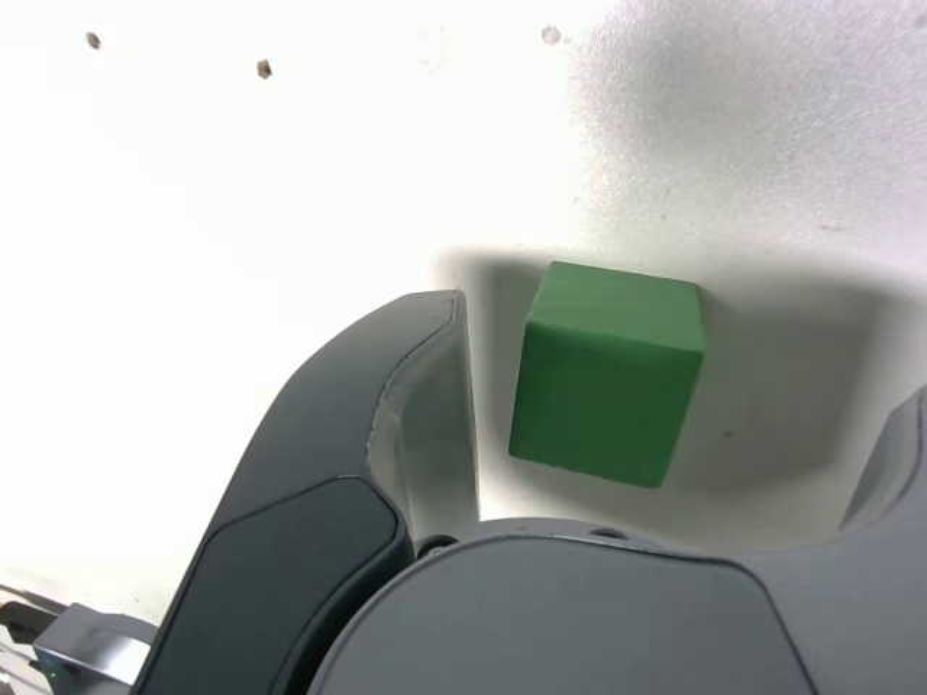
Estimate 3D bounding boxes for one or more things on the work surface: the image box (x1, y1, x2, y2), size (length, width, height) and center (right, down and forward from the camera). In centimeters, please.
1. green cube: [510, 262, 705, 488], [4.0, 3.9, 4.0], [3.7, 0.4, 14.9] cm

